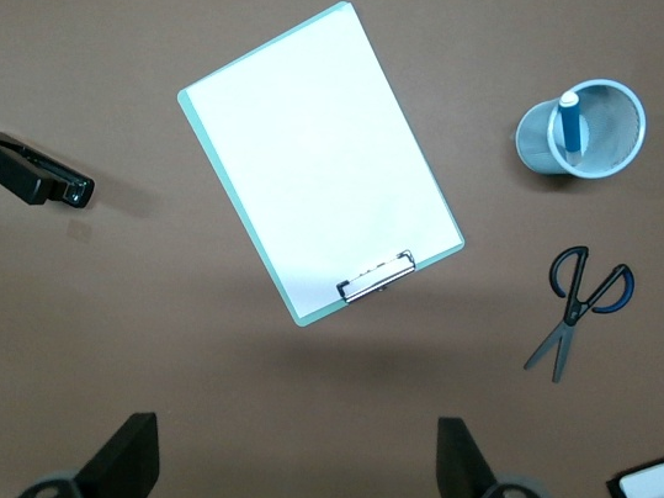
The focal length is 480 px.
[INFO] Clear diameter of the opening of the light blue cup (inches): 3.2
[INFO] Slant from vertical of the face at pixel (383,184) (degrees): 90
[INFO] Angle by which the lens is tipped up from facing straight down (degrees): 7
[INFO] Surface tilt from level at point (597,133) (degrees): 88
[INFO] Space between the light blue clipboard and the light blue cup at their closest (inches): 3.5
